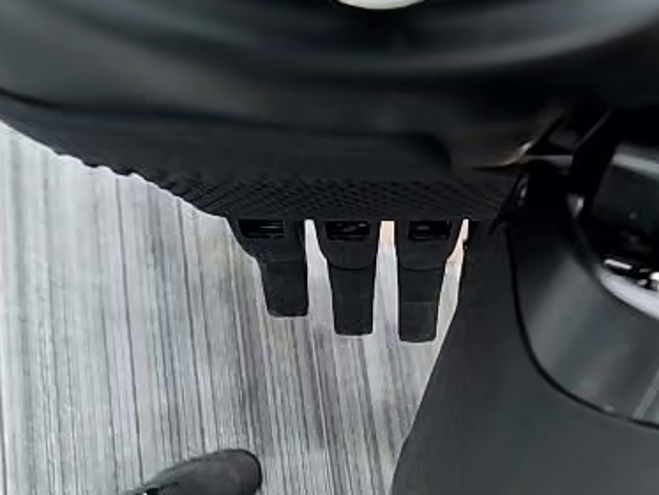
depth of point (488, 412)	5.9 cm
range delta point (306, 448) minus point (271, 168)	52.1 cm
camera depth of point (30, 320)	57.6 cm
point (615, 213) distance from lens	5.2 cm
point (430, 45) depth from viewpoint	4.5 cm
point (119, 347) depth	58.2 cm
